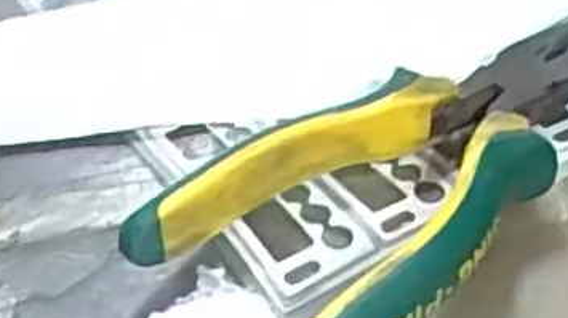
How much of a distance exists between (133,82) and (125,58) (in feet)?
0.064

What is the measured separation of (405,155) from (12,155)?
118mm

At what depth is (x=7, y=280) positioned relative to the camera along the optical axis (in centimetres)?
27.3

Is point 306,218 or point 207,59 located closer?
point 306,218

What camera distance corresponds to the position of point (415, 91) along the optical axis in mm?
293

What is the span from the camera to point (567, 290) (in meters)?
0.269

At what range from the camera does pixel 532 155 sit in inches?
10.96

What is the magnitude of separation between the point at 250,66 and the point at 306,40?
2.7 cm

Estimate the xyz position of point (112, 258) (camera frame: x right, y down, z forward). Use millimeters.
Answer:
(-47, 27, 276)

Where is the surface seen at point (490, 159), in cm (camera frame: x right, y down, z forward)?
(5.4, 0.0, 27.1)

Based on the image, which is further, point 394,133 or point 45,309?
point 394,133

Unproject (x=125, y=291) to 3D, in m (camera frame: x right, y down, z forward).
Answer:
(-0.042, 0.036, 0.272)

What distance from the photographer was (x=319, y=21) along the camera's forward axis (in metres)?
0.402

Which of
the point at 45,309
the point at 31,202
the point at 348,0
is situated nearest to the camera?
the point at 45,309

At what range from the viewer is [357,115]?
289 millimetres

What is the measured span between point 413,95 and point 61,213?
106mm

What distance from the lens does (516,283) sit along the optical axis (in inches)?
10.67

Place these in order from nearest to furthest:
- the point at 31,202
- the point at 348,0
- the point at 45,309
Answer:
the point at 45,309, the point at 31,202, the point at 348,0

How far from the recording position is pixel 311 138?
0.282 m

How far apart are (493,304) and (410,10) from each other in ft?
0.529

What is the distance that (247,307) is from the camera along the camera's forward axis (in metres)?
0.243

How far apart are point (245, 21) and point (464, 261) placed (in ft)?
0.566

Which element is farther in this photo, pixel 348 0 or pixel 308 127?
pixel 348 0
